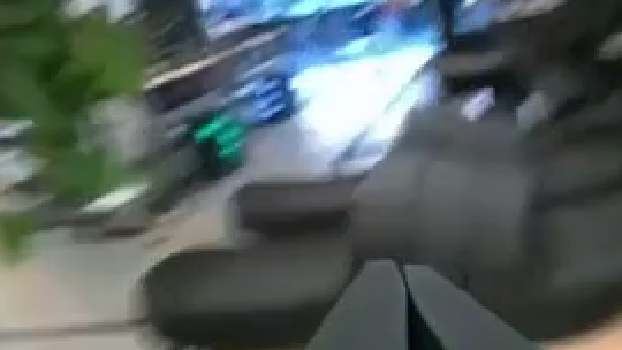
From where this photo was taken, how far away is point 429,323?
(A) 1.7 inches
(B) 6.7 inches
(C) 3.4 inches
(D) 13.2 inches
C
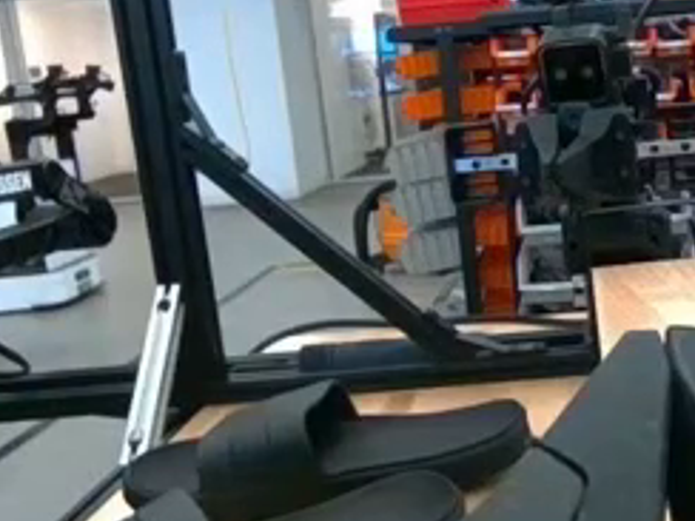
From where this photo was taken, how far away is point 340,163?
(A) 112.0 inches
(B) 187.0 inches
B
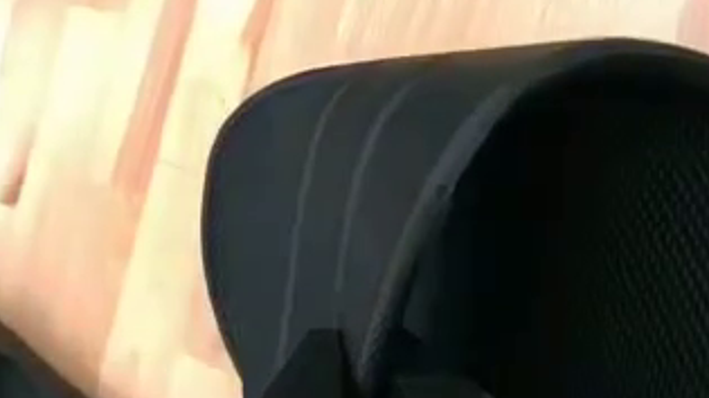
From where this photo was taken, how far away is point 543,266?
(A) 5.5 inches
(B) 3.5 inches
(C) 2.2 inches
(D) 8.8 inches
A
